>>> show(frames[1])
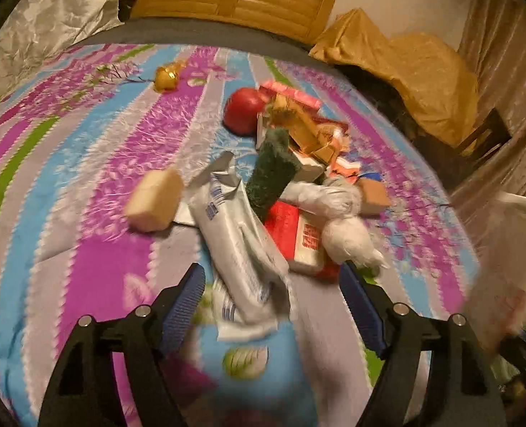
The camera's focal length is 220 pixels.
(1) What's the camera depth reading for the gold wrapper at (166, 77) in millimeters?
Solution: 326mm
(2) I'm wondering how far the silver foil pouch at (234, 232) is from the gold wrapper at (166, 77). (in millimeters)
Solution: 361mm
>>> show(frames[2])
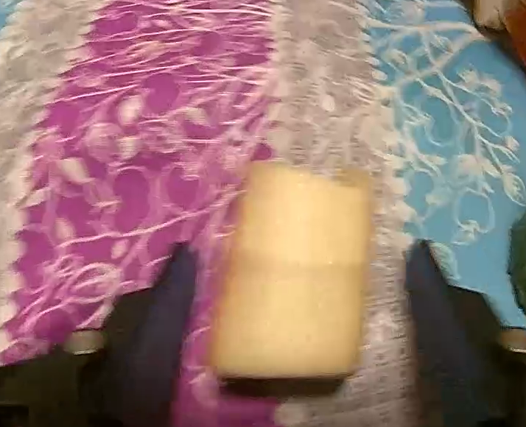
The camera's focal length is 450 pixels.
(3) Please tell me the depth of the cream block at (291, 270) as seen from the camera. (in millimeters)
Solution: 97mm
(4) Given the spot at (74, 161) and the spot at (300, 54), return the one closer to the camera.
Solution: The spot at (74, 161)
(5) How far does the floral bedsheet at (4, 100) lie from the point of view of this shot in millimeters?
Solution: 143mm
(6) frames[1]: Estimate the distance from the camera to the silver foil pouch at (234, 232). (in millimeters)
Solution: 145mm
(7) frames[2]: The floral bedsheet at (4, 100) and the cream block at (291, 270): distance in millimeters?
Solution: 123mm
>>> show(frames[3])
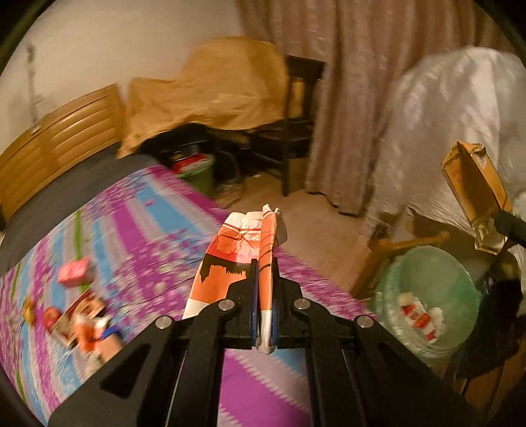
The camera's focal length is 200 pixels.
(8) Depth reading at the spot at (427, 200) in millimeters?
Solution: 474mm
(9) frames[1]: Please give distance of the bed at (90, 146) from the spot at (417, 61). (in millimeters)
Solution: 1894mm
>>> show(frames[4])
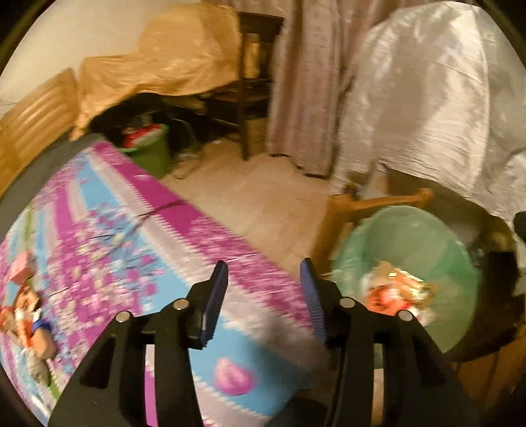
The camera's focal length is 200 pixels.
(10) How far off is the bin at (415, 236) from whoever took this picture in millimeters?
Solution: 299mm
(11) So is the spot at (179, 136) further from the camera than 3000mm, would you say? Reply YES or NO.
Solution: NO
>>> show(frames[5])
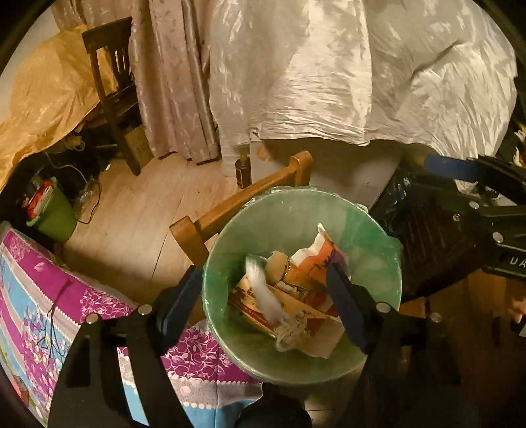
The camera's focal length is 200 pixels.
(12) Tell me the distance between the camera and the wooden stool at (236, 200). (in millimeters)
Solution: 284mm
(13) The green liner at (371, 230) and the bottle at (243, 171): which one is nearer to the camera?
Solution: The green liner
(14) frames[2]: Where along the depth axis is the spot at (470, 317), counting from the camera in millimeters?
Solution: 86mm
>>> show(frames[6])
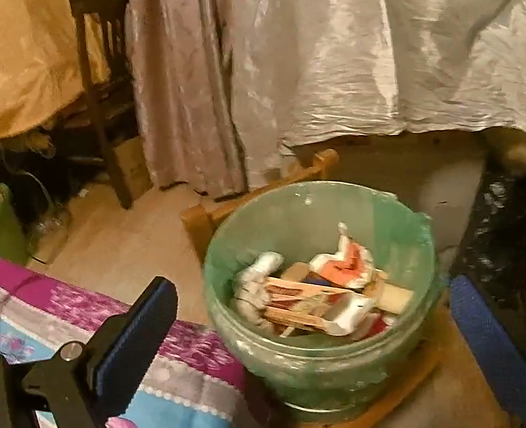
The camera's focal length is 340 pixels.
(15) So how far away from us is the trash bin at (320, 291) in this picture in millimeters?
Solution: 353mm
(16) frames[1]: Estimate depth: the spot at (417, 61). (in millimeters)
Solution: 1034mm
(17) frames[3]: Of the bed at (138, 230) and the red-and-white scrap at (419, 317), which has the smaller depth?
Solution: The red-and-white scrap
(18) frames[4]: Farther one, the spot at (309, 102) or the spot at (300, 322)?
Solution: The spot at (309, 102)
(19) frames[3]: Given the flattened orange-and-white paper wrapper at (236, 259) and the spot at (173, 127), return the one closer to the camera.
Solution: The flattened orange-and-white paper wrapper at (236, 259)
